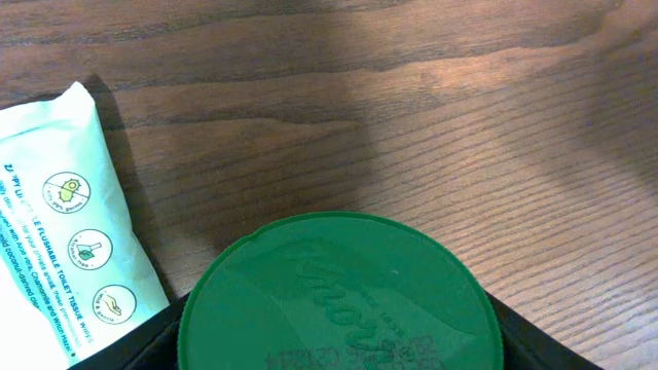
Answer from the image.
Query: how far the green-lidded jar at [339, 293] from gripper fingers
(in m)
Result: Roughly 0.030 m.
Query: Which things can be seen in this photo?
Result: A green round-topped object, a pale printed packet, a dark gripper and a wooden surface
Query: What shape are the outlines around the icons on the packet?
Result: Circular
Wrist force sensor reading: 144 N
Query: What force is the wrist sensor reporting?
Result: 144 N
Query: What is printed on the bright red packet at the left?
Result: The packet isn't red; it's pale mint and white, with text and round icons
